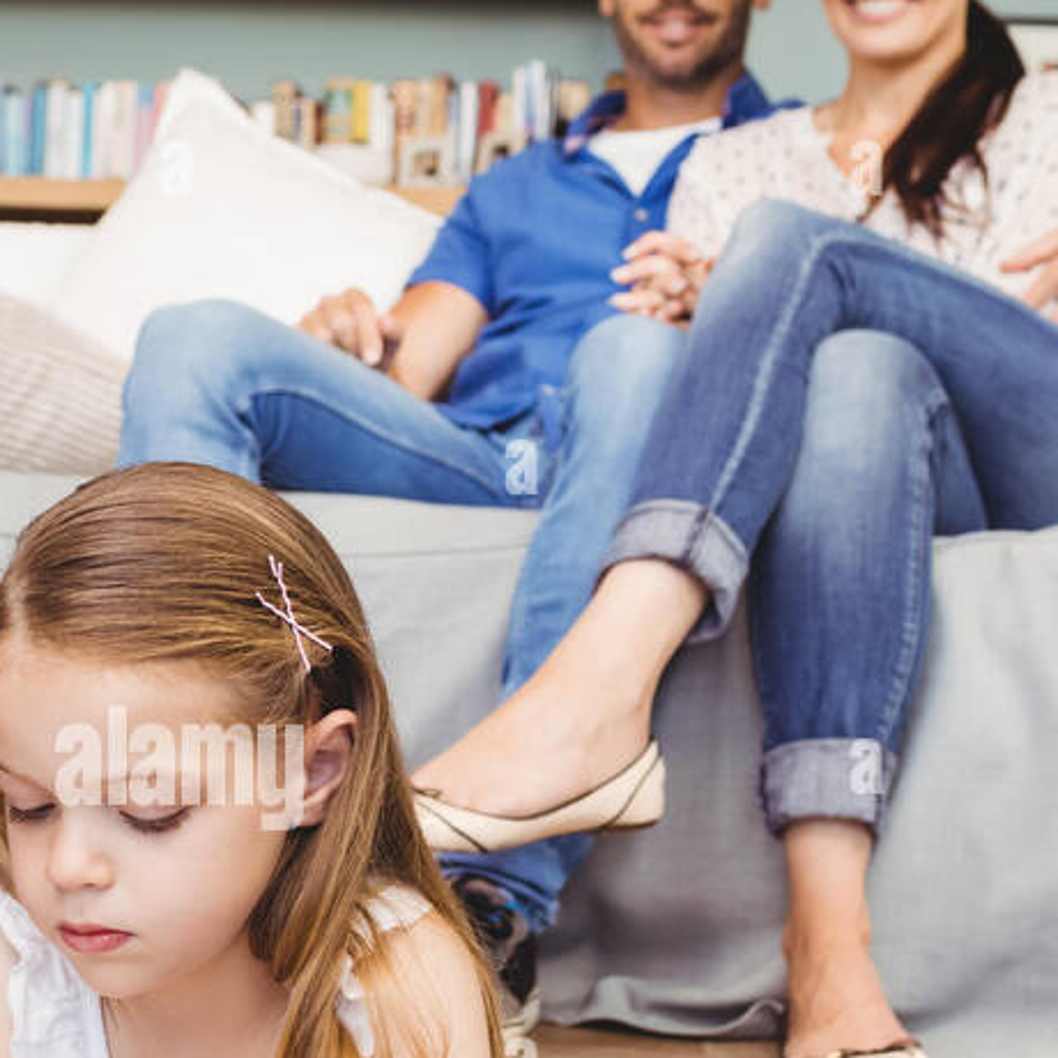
The spot at pixel (955, 139) lies at a distance from the nude flat shoe at pixel (566, 819) of about 0.98 m.
Of the pair the spot at pixel (955, 139) and the spot at pixel (647, 594), the one farther out is the spot at pixel (955, 139).
Relative to the camera, the nude flat shoe at pixel (566, 819) sits at a depth of 2.62 m.
Along the camera's viewing axis, the spot at pixel (684, 537) is 2.68 m out.
Seen from the camera, the spot at pixel (198, 380) lies at a depth of 2.87 m.
The Euclidean distance from the spot at pixel (198, 380) to the spot at pixel (647, 594) measures 0.50 m.
